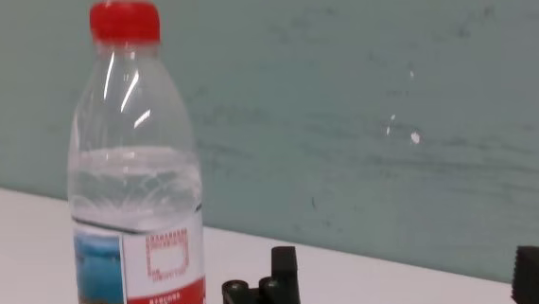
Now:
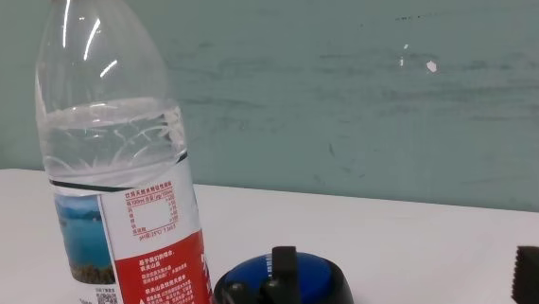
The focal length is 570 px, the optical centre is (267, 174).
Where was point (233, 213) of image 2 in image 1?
[214, 255]
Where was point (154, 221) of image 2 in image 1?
[168, 264]
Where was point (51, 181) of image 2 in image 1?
[73, 217]
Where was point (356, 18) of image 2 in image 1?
[349, 85]
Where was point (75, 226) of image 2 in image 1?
[92, 263]
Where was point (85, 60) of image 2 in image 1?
[122, 112]
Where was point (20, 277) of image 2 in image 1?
[1, 300]
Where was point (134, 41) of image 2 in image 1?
[167, 99]
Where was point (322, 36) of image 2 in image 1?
[316, 98]
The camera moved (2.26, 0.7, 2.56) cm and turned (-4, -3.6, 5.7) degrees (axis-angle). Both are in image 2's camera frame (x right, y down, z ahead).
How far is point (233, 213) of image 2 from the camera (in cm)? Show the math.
Match in image 1: (214, 255)
Lens distortion: small
Without the rotation = (214, 255) rotated by (4, 3.6, -5.7) degrees = (256, 218)
Parallax in x = 256 − 233 = 23 px
Pixels from centre = 256 − 267 = -11 px
Depth = (focal length × move right − pixels from centre × move ahead) / parallax = (570 × 2.26 − (-11) × 2.56) / 23 = (1288.2 − (-28.16)) / 23 = 1316.36 / 23 = 57.2 cm
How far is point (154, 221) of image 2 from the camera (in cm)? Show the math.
Match in image 1: (168, 264)
Lens distortion: small
Without the rotation = (168, 264) rotated by (4, 3.6, -5.7) degrees = (212, 230)
Parallax in x = 212 − 154 = 58 px
Pixels from centre = 212 − 267 = -55 px
Depth = (focal length × move right − pixels from centre × move ahead) / parallax = (570 × 2.26 − (-55) × 2.56) / 58 = (1288.2 − (-140.8)) / 58 = 1429 / 58 = 24.6 cm
